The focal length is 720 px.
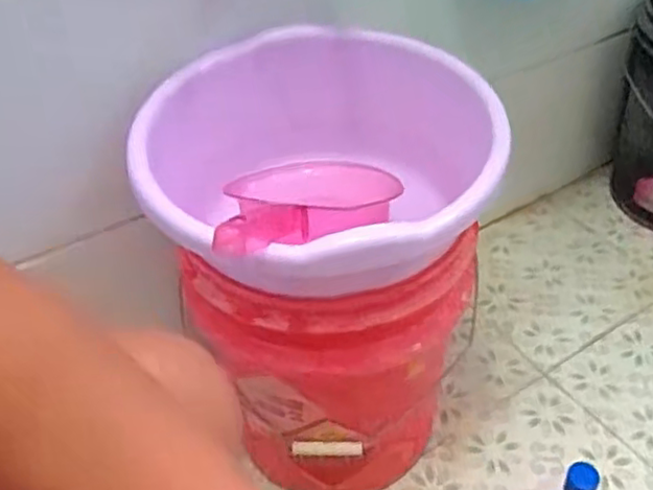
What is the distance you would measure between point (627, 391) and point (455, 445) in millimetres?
268

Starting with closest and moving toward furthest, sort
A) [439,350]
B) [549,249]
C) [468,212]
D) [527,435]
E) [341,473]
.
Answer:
1. [468,212]
2. [439,350]
3. [341,473]
4. [527,435]
5. [549,249]

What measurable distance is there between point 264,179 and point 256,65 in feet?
0.402

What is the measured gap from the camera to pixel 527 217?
1304mm

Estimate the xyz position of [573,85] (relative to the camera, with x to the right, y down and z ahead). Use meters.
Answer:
(0.420, -0.272, 1.190)

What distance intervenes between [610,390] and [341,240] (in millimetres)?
631

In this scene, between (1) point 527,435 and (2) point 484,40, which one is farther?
(2) point 484,40

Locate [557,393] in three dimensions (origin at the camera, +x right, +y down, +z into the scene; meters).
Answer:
(0.329, 0.211, 1.000)

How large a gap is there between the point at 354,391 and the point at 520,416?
1.192ft

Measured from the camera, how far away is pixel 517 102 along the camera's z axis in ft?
4.006

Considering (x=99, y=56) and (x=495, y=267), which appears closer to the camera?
(x=99, y=56)

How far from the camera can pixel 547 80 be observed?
118.8 centimetres

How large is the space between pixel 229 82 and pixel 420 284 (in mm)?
322

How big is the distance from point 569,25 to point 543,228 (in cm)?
35.8

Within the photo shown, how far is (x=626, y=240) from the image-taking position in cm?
123.4

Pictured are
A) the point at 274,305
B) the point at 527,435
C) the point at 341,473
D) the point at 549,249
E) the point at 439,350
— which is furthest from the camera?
the point at 549,249

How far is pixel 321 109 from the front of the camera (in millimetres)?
808

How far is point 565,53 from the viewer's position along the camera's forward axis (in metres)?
1.149

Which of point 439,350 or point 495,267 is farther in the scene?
point 495,267

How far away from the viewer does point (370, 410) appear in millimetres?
753

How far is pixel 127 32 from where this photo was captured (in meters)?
0.827

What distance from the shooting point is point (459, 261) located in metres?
0.693

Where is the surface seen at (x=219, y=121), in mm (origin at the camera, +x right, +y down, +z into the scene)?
(-121, -142, 836)
